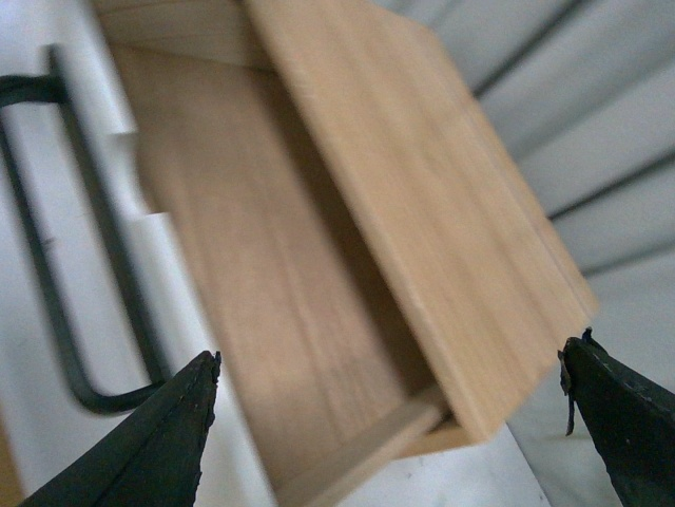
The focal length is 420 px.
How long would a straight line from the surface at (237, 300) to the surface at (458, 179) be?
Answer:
From the surface at (237, 300) to the surface at (458, 179) it is 0.19 meters.
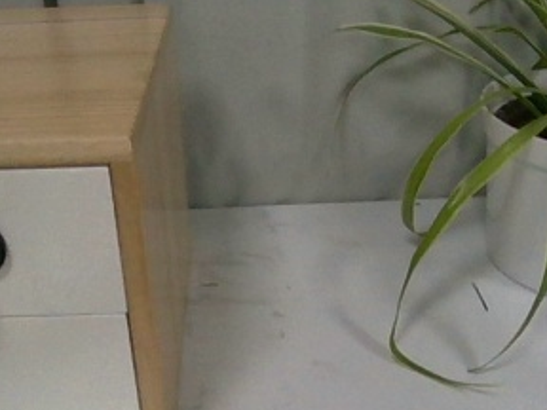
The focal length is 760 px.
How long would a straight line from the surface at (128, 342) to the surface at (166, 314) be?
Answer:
From the surface at (128, 342) to the surface at (166, 314) it is 0.05 meters.
